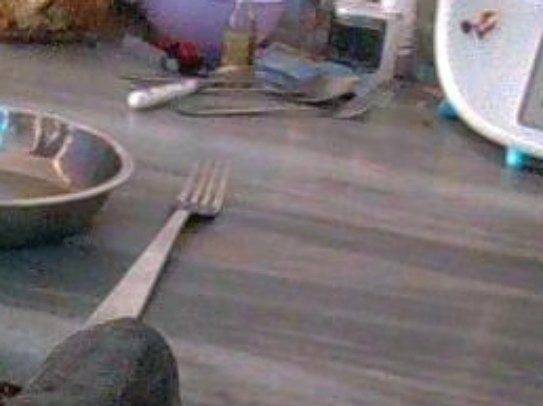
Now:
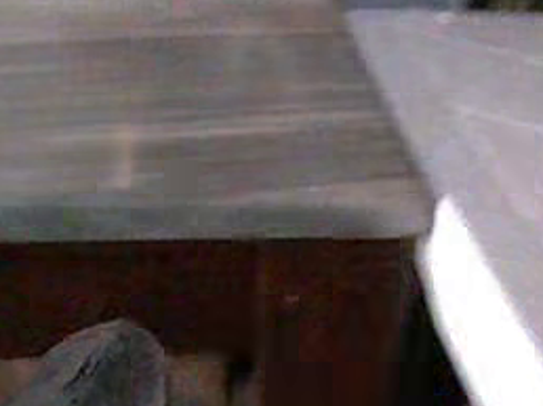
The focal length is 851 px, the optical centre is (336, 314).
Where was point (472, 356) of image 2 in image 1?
out of view
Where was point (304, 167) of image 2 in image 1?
out of view
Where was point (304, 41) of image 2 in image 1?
out of view
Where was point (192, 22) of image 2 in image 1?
out of view
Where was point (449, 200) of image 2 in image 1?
out of view
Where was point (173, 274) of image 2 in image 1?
out of view
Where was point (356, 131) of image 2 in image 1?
out of view
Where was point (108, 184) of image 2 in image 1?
out of view
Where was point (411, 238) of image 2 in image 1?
out of view
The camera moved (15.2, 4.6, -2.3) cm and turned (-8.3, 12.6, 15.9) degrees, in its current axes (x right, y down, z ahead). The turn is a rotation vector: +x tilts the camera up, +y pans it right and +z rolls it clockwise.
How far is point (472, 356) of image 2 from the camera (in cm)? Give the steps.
Match in image 1: out of view, so can't triangulate
Depth ≈ 29.0 cm
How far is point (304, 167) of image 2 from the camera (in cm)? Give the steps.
Match in image 1: out of view, so can't triangulate
Depth ≈ 35.2 cm
